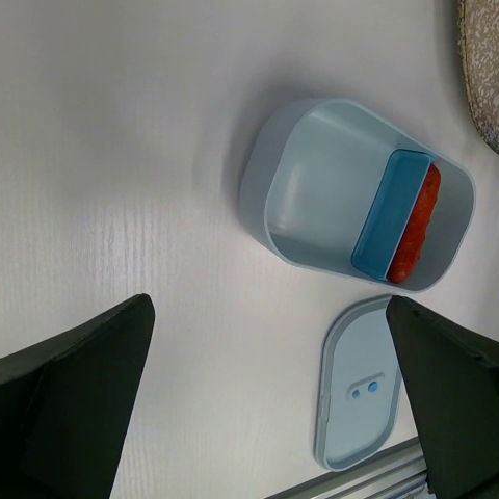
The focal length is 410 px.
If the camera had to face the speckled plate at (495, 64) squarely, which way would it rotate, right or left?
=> right
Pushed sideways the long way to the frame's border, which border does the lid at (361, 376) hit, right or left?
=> left
